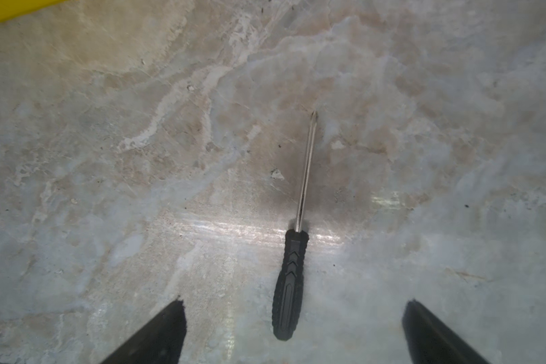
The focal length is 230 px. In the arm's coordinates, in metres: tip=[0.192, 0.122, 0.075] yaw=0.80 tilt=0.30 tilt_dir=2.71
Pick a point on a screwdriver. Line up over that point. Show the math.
Screwdriver: at (288, 291)
Spot straight below the gripper: (305, 248)
Gap right in the image ≈ -0.010 m
Gap up in the image ≈ -0.027 m
Image right, in the arm's axes = (cos(yaw), sin(yaw)) = (cos(0.80), sin(0.80)) = (0.697, 0.717)
Image up, in the arm's axes = (-sin(yaw), cos(yaw)) = (-0.717, 0.697)
Move = gap right × image right + gap up × image up = -0.010 × (0.697, 0.717) + (-0.027) × (-0.717, 0.697) = (0.012, -0.026) m
Goal = tip + move = (0.192, 0.122) + (0.012, -0.026) = (0.204, 0.096) m
Length of the move = √(0.012² + (-0.026)²) = 0.029 m
Lined up before the move (within 0.02 m)? 0.029 ≥ 0.02, so no
